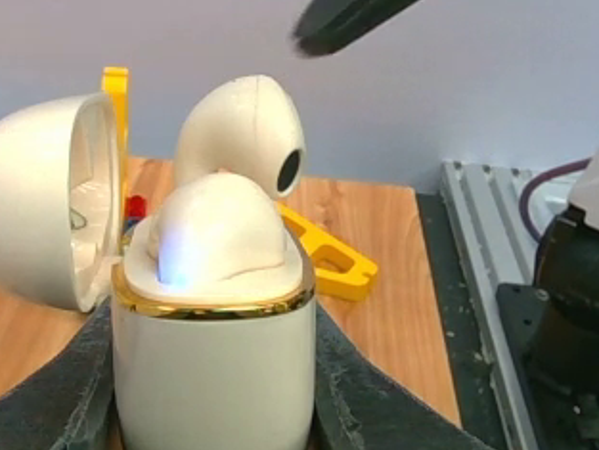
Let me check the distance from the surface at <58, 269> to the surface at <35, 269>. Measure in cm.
0.2

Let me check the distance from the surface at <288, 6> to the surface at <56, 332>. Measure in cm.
38.3

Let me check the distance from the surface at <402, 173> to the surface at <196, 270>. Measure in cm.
80.4

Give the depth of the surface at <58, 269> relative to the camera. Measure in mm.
81

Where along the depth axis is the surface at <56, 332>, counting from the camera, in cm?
57.6

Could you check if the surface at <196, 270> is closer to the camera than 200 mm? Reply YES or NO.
YES.

